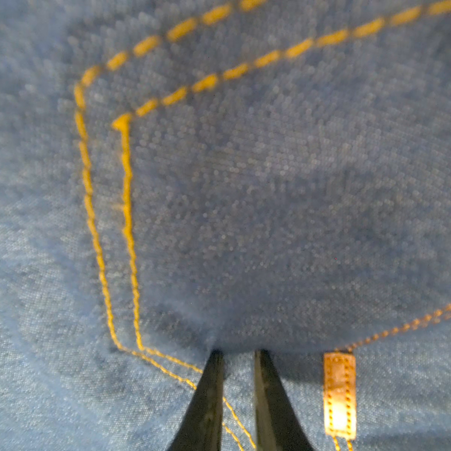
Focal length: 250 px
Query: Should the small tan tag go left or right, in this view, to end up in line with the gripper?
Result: Left.
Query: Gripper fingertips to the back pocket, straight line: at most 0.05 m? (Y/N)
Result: N.
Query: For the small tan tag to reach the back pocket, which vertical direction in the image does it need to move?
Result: Up.
